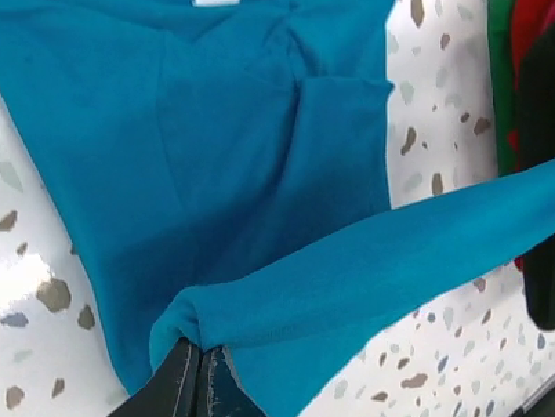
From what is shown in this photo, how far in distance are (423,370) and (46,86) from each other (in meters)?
0.347

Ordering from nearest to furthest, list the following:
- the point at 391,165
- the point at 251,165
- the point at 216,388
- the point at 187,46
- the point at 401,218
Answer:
the point at 216,388
the point at 401,218
the point at 187,46
the point at 251,165
the point at 391,165

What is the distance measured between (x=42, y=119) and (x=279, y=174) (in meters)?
0.126

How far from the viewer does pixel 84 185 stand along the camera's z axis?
0.228 m

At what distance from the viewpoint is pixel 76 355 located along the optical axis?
0.250 metres

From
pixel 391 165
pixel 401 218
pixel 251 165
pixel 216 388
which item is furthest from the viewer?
pixel 391 165

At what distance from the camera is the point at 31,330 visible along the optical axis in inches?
9.26

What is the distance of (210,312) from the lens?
0.453 ft

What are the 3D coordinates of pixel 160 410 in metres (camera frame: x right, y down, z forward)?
(-0.020, 0.035, 0.088)

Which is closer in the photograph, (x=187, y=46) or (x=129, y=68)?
(x=129, y=68)

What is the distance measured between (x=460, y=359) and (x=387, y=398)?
0.088 m

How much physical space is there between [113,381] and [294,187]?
0.140 m

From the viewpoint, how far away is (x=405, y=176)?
0.376 metres

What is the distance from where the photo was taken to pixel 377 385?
395 millimetres

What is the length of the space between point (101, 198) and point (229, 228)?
7.2cm

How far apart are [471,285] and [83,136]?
0.338 metres

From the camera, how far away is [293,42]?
29.3 centimetres

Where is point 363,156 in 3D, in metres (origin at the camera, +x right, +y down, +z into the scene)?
(0.051, -0.030, 0.332)

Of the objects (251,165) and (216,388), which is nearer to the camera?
(216,388)

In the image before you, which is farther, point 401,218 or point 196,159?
point 196,159

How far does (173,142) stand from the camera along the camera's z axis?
255mm

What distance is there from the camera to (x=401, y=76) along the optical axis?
357 millimetres

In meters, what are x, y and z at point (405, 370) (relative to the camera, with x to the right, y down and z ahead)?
(0.098, 0.125, 0.413)
